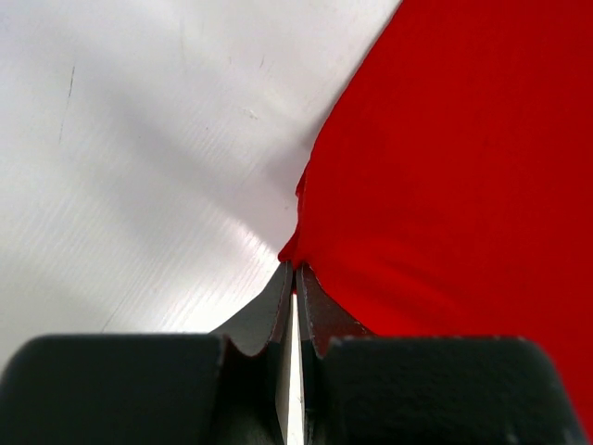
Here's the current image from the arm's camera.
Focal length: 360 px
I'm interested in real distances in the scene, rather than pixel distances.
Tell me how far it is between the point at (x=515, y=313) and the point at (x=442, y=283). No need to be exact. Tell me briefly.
Approximately 7 centimeters.
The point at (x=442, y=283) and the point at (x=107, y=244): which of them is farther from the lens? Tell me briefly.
Probably the point at (x=442, y=283).
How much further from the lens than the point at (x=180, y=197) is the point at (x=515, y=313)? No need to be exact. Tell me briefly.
Roughly 5 centimeters farther from the camera.
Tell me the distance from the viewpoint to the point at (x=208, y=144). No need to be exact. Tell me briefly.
Its depth is about 23 centimeters.
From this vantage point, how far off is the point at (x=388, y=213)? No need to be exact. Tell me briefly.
Maybe 26 centimeters.
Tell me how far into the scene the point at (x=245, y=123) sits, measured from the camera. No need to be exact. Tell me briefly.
Close to 23 centimeters.
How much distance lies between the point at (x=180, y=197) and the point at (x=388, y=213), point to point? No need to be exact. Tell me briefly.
My estimate is 14 centimeters.
